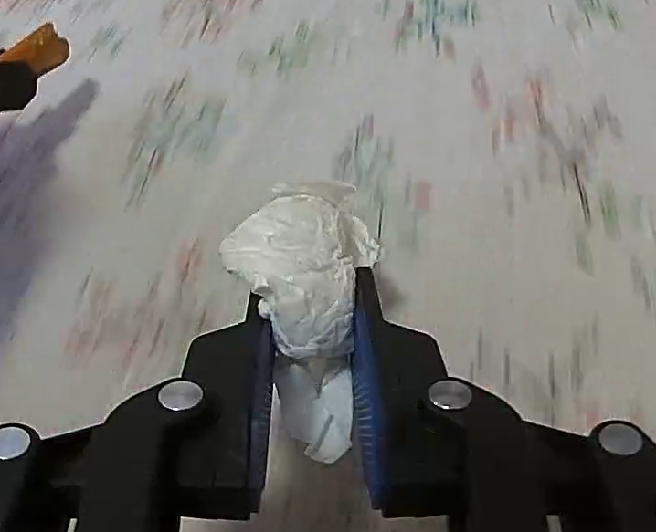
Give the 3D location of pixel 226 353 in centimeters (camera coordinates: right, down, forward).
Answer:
(-1.7, 1.5, 9.4)

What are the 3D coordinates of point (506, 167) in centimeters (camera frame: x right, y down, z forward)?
(5.7, -3.0, 17.1)

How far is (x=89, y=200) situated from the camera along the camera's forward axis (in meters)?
0.19

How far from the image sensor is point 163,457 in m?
0.07

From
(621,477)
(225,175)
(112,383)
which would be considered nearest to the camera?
(621,477)

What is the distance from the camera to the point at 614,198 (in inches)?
6.30

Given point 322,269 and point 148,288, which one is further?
point 148,288

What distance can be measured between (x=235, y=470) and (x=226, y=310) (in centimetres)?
9.6

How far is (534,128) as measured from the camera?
0.18 m

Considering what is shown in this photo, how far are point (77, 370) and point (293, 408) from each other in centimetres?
7.8

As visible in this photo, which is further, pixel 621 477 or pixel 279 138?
pixel 279 138

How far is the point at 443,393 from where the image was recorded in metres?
0.08

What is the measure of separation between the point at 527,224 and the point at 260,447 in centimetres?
11.3

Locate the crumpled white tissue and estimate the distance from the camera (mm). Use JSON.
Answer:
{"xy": [310, 274], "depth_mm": 120}

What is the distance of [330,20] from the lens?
0.687 ft

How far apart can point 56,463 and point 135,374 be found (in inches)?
3.45

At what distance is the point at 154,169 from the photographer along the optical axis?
18.9 centimetres

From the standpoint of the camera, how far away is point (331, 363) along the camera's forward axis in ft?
0.40
